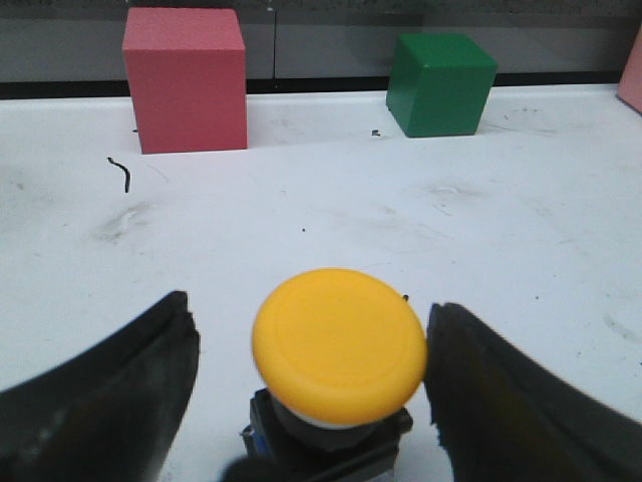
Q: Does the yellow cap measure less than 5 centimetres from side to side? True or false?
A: True.
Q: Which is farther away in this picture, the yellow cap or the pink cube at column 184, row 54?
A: The pink cube.
